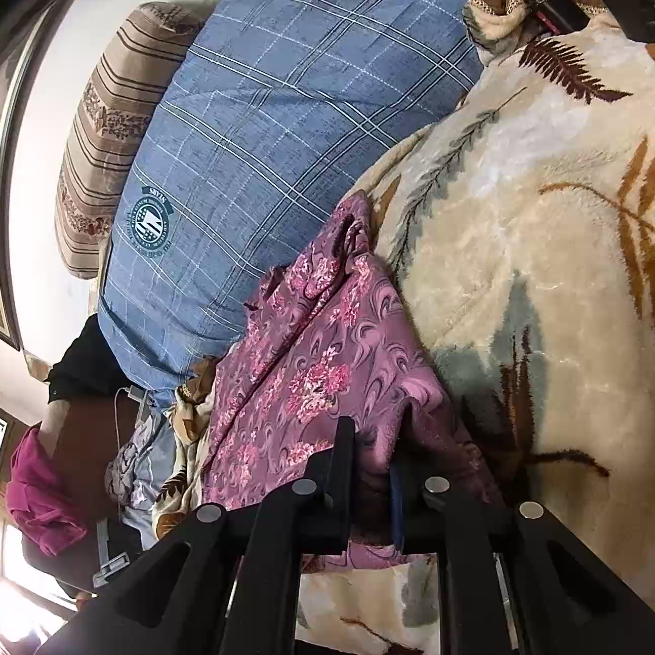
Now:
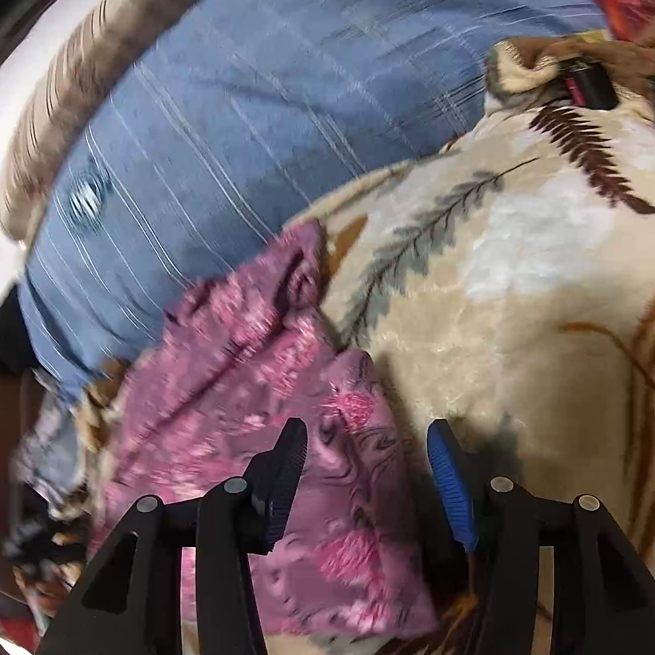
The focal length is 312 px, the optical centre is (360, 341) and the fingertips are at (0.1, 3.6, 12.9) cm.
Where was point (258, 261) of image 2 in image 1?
[319, 236]
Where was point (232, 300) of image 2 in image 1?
[300, 268]
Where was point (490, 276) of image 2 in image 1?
[488, 178]
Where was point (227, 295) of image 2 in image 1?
[296, 266]
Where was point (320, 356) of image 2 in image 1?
[374, 280]
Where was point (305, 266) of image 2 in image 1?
[356, 223]
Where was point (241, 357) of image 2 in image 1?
[315, 310]
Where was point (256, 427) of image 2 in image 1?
[331, 356]
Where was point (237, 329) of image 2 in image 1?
[307, 287]
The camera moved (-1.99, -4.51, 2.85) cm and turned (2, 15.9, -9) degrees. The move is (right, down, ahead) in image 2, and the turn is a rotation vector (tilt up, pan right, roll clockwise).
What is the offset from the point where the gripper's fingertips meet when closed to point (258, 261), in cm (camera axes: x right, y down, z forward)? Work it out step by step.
Same point in image 1: (319, 236)
Lens distortion: small
Without the rotation = (319, 236) rotated by (-2, -15.9, 9) degrees = (244, 229)
Shift in y = 229 − 261 = -32 px
Pixels from centre = 229 − 341 = -112 px
Depth = (focal length × move down − pixels from centre × move ahead) ÷ shift = (312 × (-4.51) − (-112) × 2.85) ÷ (-32) = (-1407.12 − (-319.2)) ÷ (-32) = -1087.92 ÷ (-32) = 34.0 cm
Right of the camera ≈ -11.8 cm
Down from the camera ≈ -9.2 cm
From the fingertips = (right, down, depth) − fingertips = (-11.8, -9.2, 34.0) − (0.1, 3.6, 12.9) = (-11.9, -12.8, 21.1) cm
Would closing now pinch that exact spot? no
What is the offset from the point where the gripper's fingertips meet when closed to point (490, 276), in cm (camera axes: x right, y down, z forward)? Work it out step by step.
Same point in image 1: (488, 178)
Lens distortion: too large to triangulate
Estimated depth ≈ 13.6 cm
Right of the camera ≈ 6.2 cm
Down from the camera ≈ -3.1 cm
From the fingertips = (right, down, depth) − fingertips = (6.2, -3.1, 13.6) − (0.1, 3.6, 12.9) = (6.1, -6.7, 0.7) cm
Would closing now pinch that exact spot? no
